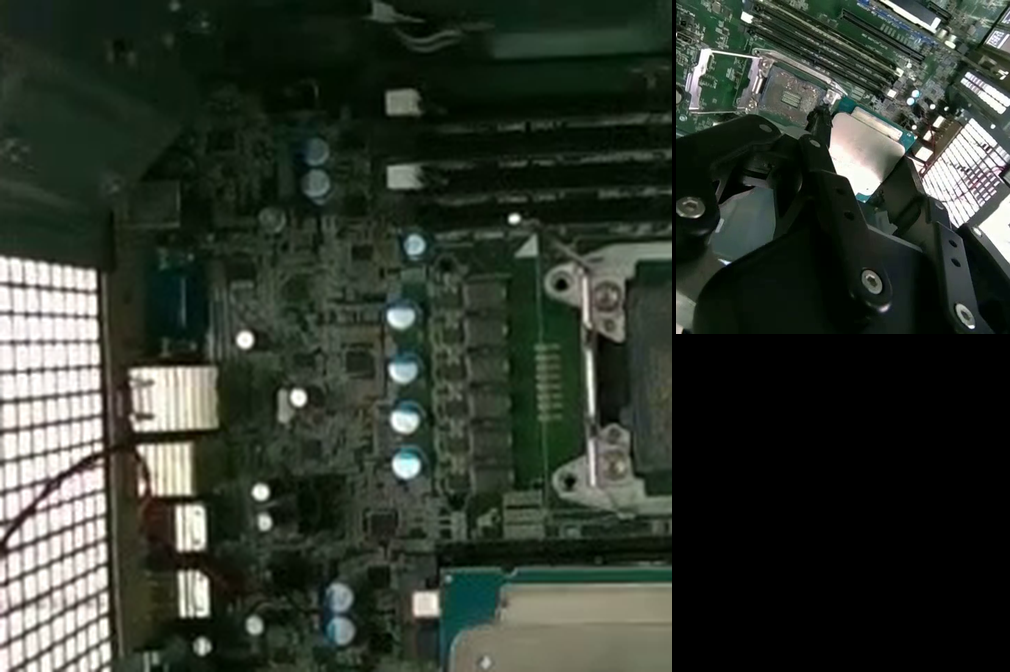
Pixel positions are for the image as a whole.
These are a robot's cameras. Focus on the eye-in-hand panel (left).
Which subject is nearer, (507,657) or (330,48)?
(507,657)

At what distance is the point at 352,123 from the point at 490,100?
0.132ft

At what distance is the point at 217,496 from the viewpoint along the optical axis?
32.1 centimetres

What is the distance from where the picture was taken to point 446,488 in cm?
31.1

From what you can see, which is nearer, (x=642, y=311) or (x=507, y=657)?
(x=507, y=657)

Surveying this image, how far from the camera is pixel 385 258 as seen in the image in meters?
0.32

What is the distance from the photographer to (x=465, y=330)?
30.5 centimetres

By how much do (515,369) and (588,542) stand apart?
0.05m

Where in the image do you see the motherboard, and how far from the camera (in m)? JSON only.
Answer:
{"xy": [346, 465], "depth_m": 0.318}

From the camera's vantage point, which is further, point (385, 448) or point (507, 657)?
point (385, 448)

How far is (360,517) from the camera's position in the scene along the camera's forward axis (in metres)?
0.32

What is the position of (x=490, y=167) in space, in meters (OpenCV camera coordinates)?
(0.044, -0.048, 0.307)

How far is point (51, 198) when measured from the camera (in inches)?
9.68

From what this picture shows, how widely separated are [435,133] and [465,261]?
3.7cm

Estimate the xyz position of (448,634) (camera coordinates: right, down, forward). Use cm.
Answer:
(1.6, 4.1, 15.2)

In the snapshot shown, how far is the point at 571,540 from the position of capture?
0.30 metres

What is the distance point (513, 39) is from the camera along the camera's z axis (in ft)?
0.95
